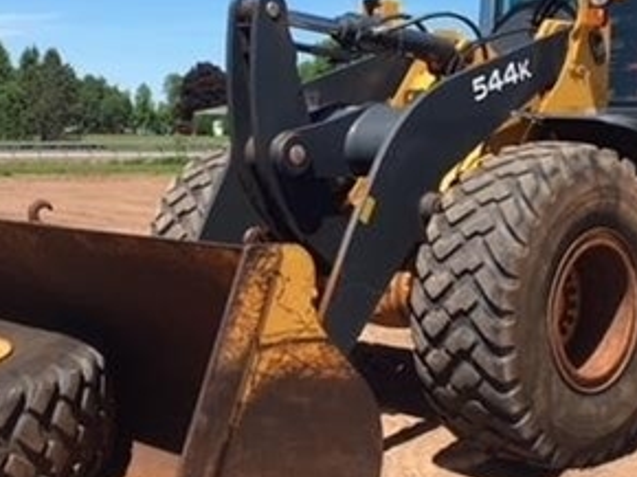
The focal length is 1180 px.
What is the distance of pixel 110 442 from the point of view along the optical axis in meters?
4.64

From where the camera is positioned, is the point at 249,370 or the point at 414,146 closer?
the point at 249,370

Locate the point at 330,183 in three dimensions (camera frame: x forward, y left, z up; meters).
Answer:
(5.30, -0.06, 0.25)

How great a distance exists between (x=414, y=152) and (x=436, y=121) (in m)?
0.19

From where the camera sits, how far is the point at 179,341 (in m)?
4.68

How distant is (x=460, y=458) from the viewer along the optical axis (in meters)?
5.22

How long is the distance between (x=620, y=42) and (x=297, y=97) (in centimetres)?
244

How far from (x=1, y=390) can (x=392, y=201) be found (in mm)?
1674

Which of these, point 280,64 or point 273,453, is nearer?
point 273,453

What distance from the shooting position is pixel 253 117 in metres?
4.90

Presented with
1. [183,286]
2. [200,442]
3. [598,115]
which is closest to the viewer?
[200,442]

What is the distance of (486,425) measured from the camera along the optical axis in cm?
468

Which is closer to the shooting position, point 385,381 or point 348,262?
point 348,262

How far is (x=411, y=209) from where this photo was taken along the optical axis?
4834mm

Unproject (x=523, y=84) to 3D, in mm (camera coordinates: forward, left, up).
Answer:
(5373, -942, 705)

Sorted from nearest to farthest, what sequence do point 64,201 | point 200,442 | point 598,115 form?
point 200,442
point 598,115
point 64,201

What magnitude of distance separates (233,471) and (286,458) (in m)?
0.21

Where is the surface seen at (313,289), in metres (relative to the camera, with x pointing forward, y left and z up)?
(3.74, 0.02, -0.16)

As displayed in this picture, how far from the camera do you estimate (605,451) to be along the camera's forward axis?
201 inches

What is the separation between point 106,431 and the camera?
4.50 meters

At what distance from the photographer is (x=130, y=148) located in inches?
2331

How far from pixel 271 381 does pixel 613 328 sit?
7.34 feet

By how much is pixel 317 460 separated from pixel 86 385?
106 cm
